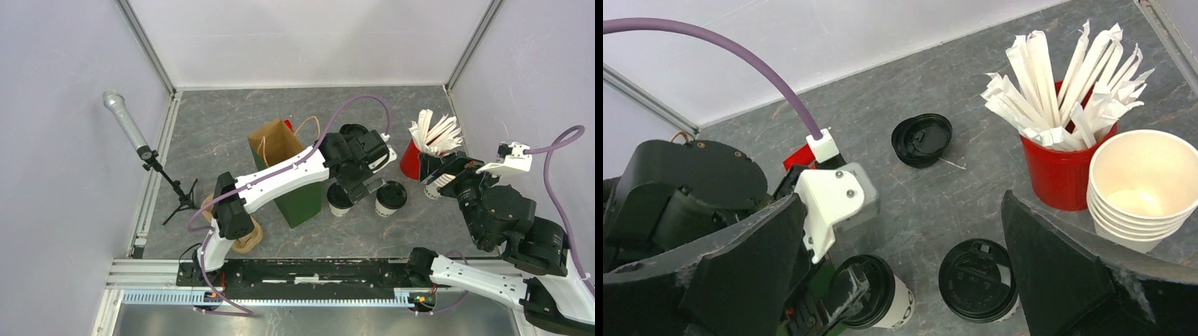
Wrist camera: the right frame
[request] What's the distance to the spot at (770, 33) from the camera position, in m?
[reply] Roughly 0.790 m.
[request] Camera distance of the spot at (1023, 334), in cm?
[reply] Its depth is about 43.9 cm.
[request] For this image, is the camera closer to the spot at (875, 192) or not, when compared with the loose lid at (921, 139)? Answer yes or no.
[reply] Yes
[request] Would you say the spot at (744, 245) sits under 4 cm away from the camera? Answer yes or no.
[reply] No
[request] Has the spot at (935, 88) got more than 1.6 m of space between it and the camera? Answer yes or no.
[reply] No
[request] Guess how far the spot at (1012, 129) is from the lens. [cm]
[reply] The spot at (1012, 129) sits about 59.3 cm away.
